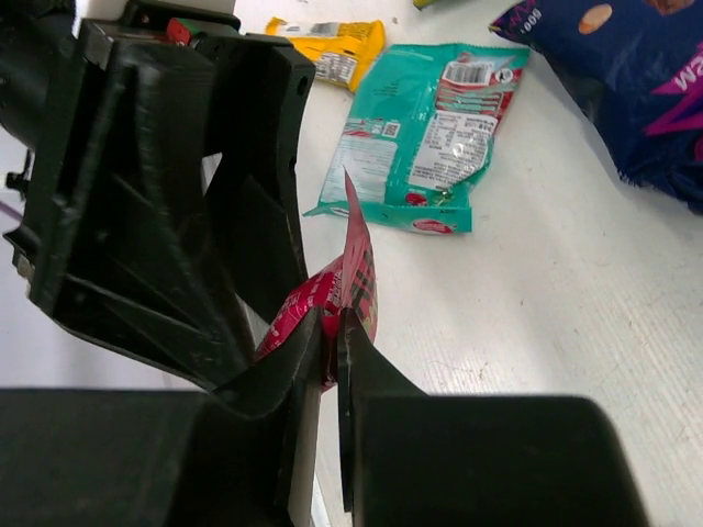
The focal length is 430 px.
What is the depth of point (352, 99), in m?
0.386
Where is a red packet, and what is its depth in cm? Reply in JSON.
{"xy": [345, 284], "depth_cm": 14.9}
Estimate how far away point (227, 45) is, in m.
0.135
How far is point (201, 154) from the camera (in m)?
0.124
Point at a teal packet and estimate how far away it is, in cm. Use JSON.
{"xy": [431, 104], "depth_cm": 32.3}
